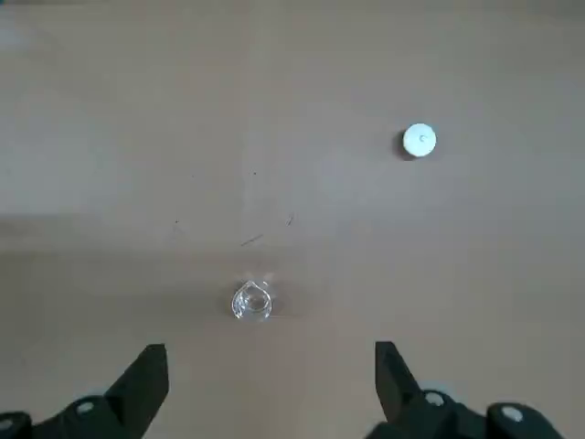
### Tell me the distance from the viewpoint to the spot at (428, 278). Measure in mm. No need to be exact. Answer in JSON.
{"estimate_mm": 600}

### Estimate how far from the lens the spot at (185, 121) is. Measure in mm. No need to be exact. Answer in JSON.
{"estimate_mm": 598}

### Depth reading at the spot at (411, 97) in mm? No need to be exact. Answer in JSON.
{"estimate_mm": 593}

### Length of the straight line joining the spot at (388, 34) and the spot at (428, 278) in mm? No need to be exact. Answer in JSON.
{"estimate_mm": 418}

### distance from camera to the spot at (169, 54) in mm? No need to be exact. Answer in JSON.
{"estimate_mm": 595}

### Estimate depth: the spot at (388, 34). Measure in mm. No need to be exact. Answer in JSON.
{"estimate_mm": 591}

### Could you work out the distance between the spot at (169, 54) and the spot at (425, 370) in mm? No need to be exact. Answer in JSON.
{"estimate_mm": 694}

